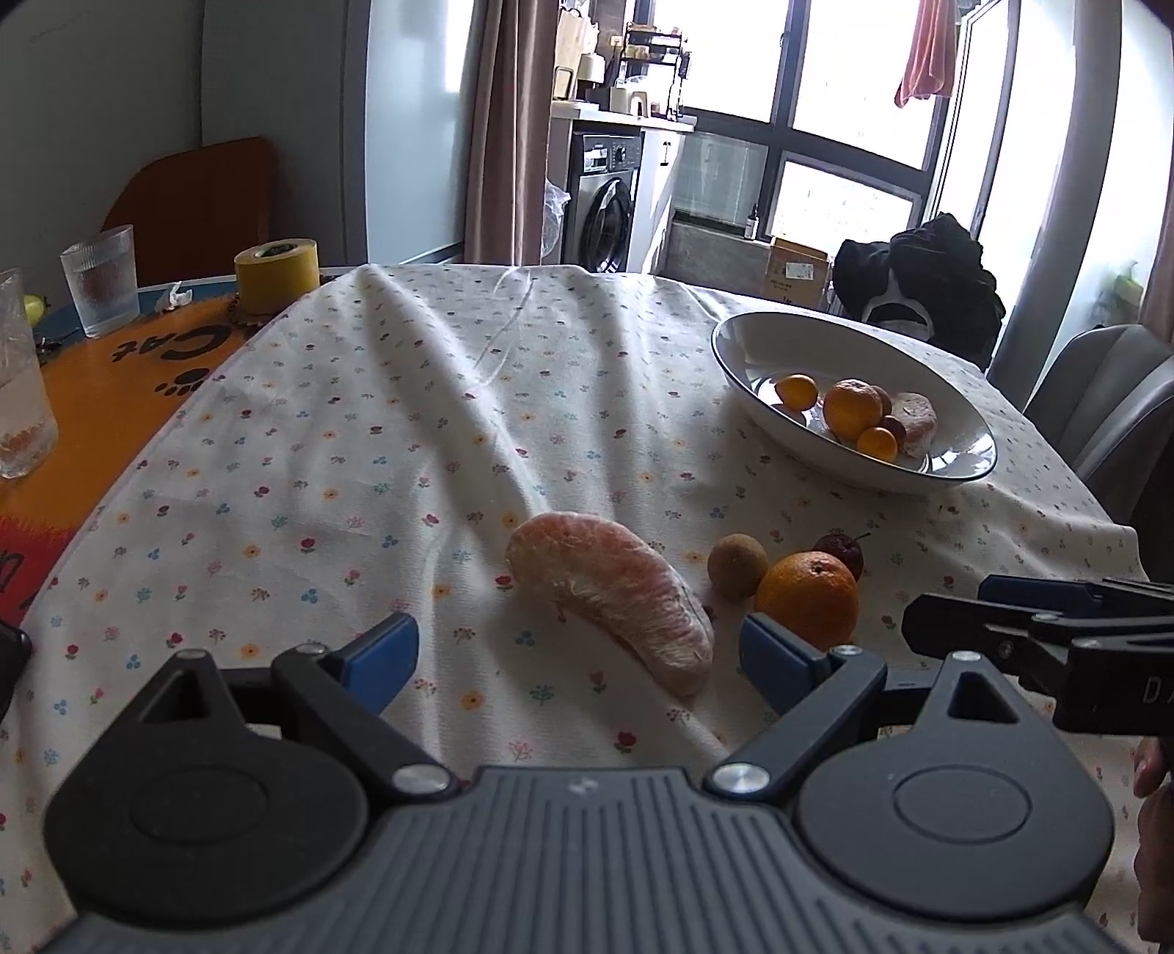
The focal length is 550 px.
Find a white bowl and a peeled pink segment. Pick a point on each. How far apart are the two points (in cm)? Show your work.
White bowl: pixel (760, 349), depth ≈ 36.6 cm
Peeled pink segment: pixel (580, 561), depth ≈ 19.9 cm
Offset in the image plane ≈ 18.0 cm
Depth offset = 36.6 - 19.9 = 16.7 cm
Total distance = √(offset in the image plane² + depth offset²) = √(18.0² + 16.7²) = 24.6 cm
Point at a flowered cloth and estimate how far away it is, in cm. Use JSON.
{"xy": [356, 468], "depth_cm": 25.3}
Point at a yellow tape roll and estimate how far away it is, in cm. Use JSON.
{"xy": [275, 273], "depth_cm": 38.9}
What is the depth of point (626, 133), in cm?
165.6
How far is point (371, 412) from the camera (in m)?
0.29
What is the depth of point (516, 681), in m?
0.18
